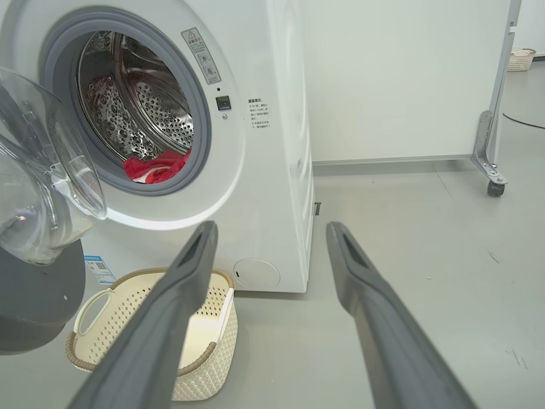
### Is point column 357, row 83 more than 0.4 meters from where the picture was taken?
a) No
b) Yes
b

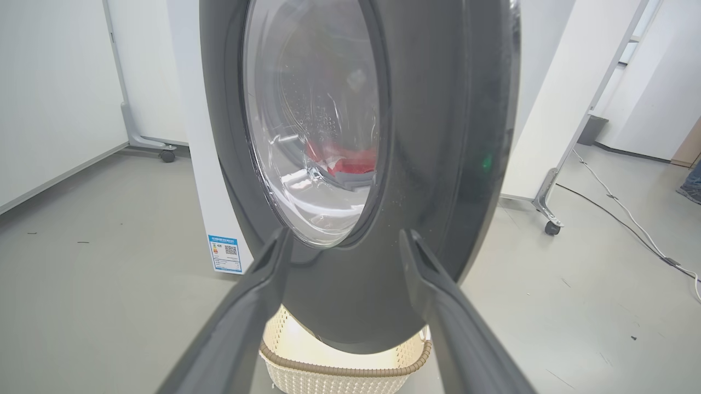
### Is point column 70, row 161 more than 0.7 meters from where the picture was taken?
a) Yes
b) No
a

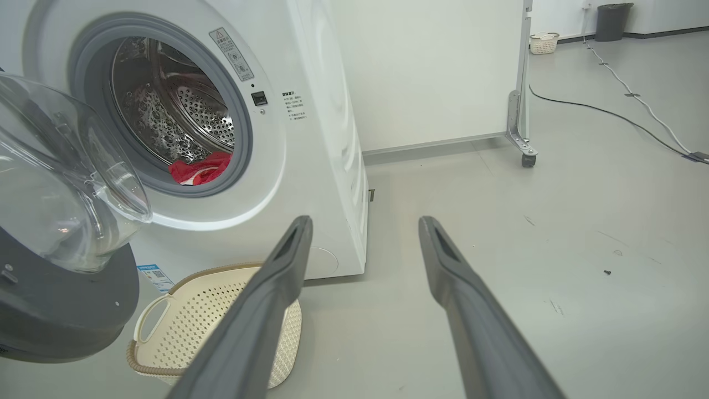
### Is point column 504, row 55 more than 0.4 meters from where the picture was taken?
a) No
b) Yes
b

